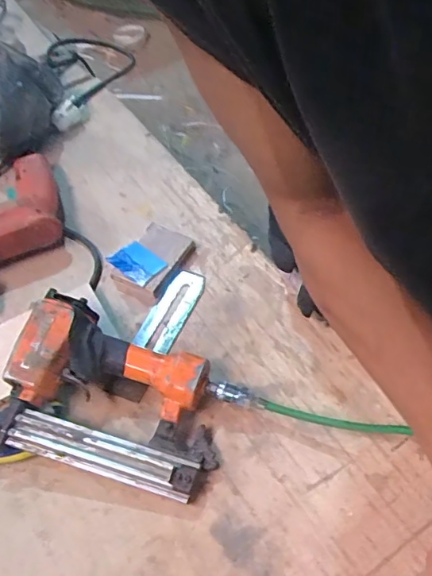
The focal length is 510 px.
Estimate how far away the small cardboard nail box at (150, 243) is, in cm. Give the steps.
Edges: (172, 230), (122, 292)
True size ≈ 10.1 cm
Size in the image = sqrt((172 - 122)^2 + (292 - 230)^2) = 80 px
Distance = focal length * true size / size in the image = 510 * 10.1 / 80 = 64.4 cm
